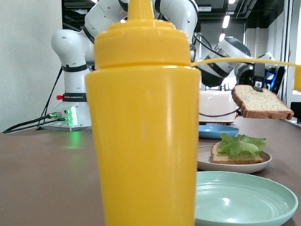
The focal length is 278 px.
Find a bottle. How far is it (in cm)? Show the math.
Location: (145, 155)
Endpoints: (93, 133), (197, 133)
Size in the image = 197 - 93 = 104 px
Real size ≈ 4.2 cm
Depth = focal length × real size / size in the image = 278 × 4.2 / 104 = 11.2 cm
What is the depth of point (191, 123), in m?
0.109
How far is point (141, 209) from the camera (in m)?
0.108
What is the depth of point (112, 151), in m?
0.107
